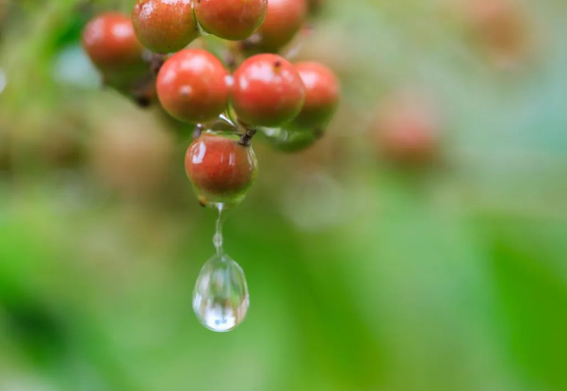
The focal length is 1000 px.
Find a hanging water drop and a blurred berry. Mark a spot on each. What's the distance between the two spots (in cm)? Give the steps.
Hanging water drop: at (220, 288), depth ~ 9.5 cm
Blurred berry: at (316, 96), depth ~ 8.9 cm
Gap in the image plane ~ 2.0 cm
Depth gap = 9.5 - 8.9 = 0.6 cm
Total distance = sqrt(gap in the image plane**2 + depth gap**2) = sqrt(2.0**2 + 0.6**2) = 2.1 cm
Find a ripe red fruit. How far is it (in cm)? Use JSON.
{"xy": [193, 86], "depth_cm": 8.1}
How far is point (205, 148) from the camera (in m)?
0.083
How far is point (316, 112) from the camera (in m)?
0.090
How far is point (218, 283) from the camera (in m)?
0.096
